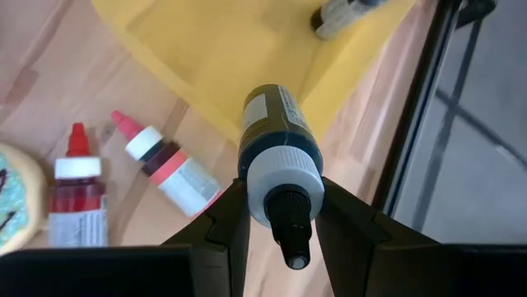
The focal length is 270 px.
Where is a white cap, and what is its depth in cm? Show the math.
Location: (149, 136)
Edges: (129, 154), (156, 130)
Span in the image = sqrt((156 - 129)^2 + (154 - 130)^2) = 36 px
Actual span: about 2.7 cm
Distance from the camera = focal length * actual span / span in the image = 270 * 2.7 / 36 = 20.2 cm
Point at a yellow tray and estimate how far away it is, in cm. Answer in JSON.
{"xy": [224, 46], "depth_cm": 26.0}
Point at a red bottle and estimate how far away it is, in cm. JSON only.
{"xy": [77, 205], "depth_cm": 18.1}
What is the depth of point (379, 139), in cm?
32.3
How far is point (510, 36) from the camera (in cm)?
190.9
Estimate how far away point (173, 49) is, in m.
0.24
